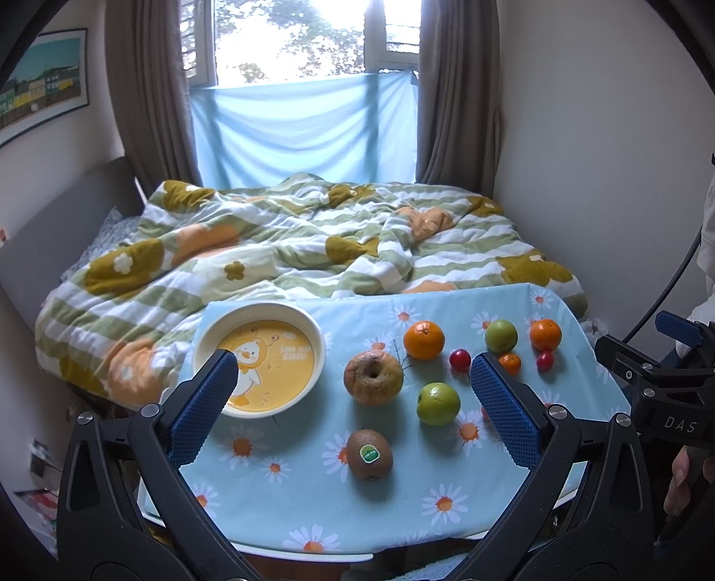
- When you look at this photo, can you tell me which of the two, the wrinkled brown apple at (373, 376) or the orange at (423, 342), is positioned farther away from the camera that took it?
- the orange
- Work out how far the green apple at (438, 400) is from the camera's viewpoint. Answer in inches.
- roughly 10.9 inches
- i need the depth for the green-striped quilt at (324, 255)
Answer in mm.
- roughly 842 millimeters
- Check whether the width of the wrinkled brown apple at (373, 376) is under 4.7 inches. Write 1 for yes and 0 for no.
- 1
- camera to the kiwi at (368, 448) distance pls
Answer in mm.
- roughly 249 millimeters
